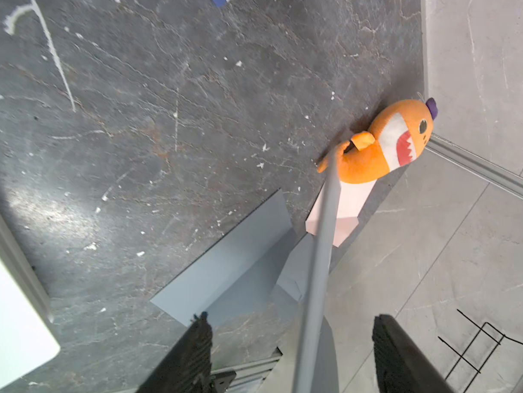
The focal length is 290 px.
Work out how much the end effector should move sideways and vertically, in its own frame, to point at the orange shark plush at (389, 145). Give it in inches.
It's 6.5 inches right and 3.7 inches down.
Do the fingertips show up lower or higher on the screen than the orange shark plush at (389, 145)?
In the picture, the fingertips appear lower than the orange shark plush at (389, 145).
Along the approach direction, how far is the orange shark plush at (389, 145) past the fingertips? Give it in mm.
About 391 millimeters.
